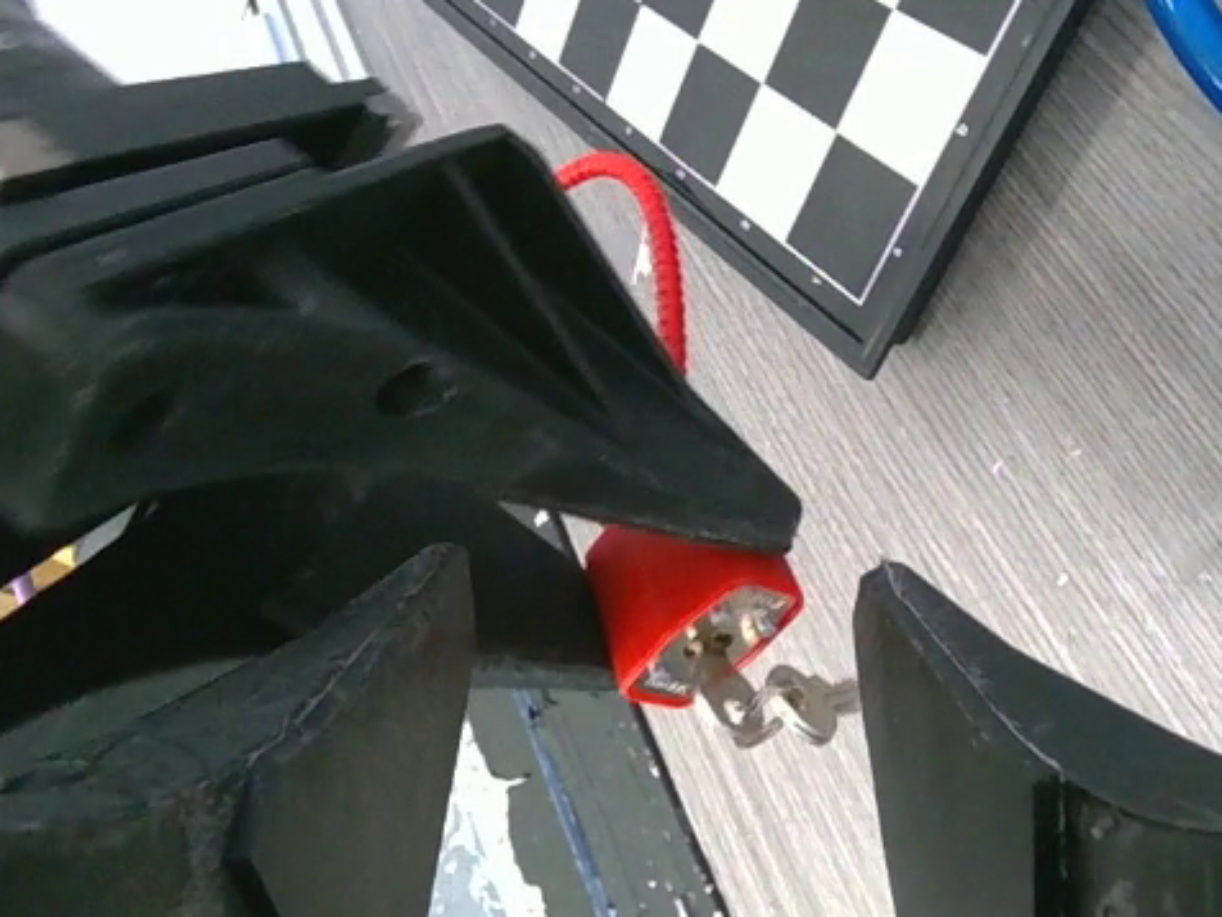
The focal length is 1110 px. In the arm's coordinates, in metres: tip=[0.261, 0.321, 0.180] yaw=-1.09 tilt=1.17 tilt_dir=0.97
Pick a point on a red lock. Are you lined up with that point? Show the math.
Red lock: at (699, 597)
Going straight down, the gripper lands at: (1191, 553)
Gap right in the picture ≈ -0.016 m
Gap up in the picture ≈ -0.005 m
Picture right, in the arm's axes = (cos(yaw), sin(yaw)) = (cos(-1.09), sin(-1.09)) = (0.462, -0.887)
Picture up, in the arm's axes = (-sin(yaw), cos(yaw)) = (0.887, 0.462)
Move = gap right * picture right + gap up * picture up = -0.016 * (0.462, -0.887) + (-0.005) * (0.887, 0.462) = (-0.012, 0.012) m
Target = tip + move = (0.261, 0.321) + (-0.012, 0.012) = (0.249, 0.333) m
Length of the move = sqrt((-0.012)^2 + 0.012^2) = 0.017 m
Lined up (within 0.02 m)? 0.017 < 0.02, so yes
